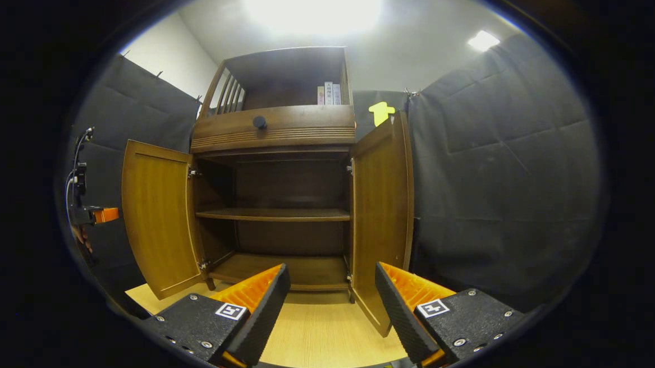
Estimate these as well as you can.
Given 100 cm, is pixel (346, 62) nearer the camera than that? Write 1 for yes and 0 for no. 1
Given 40 cm, is pixel (439, 266) nearer the camera than that? Write 1 for yes and 0 for no. 0
Given 200 cm, is pixel (238, 69) nearer the camera than that? Write 1 for yes and 0 for no. 1
Given 20 cm, is pixel (239, 144) nearer the camera than that? Write 1 for yes and 0 for no. 0
Given 40 cm, is pixel (299, 182) nearer the camera than that? Write 1 for yes and 0 for no. 0
Given 25 cm, is pixel (292, 109) nearer the camera than that? Write 1 for yes and 0 for no. 0
